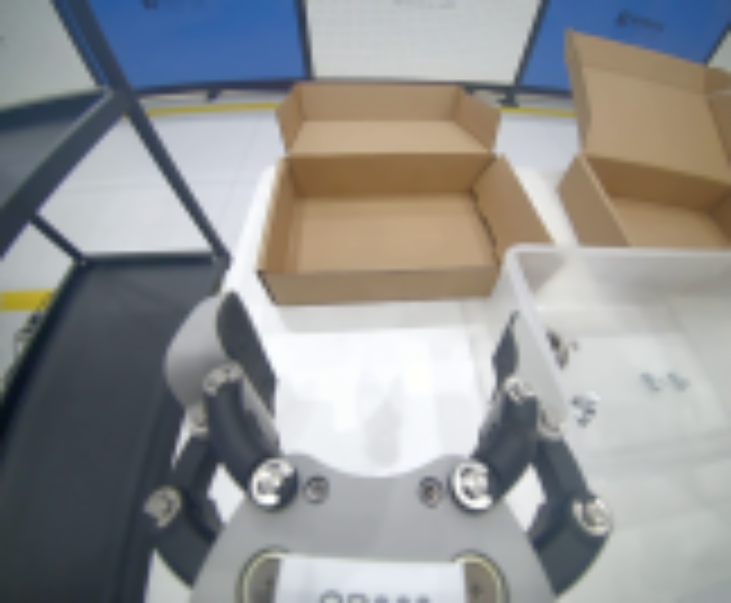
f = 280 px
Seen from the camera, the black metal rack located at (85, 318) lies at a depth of 48.1 cm.
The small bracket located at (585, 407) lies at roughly 25.4 cm from the camera.
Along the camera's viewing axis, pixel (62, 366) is 42.9 cm out.
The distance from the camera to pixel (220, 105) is 169.8 cm.
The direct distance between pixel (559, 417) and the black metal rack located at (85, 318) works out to 70.2 cm.
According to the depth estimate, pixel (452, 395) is 27.6 cm from the camera.
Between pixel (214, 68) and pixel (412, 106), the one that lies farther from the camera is pixel (214, 68).
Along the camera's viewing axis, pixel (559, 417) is 7.9 cm out.
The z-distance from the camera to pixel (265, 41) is 141.0 cm.
